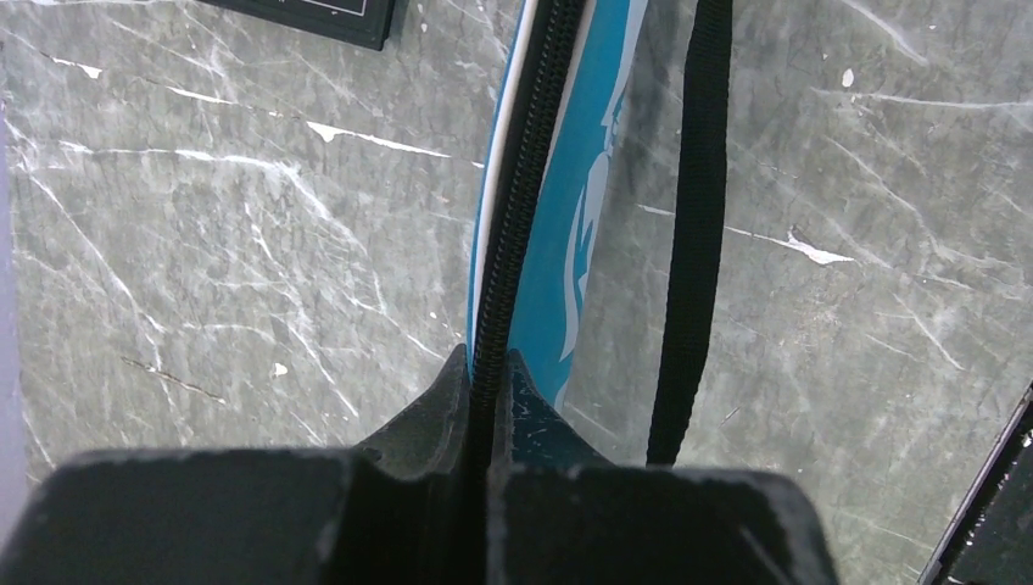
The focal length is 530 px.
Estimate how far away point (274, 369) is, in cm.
39.3
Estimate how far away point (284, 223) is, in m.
0.361
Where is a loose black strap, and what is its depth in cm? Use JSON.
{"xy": [696, 244], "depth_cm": 29.2}
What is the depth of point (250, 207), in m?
0.366
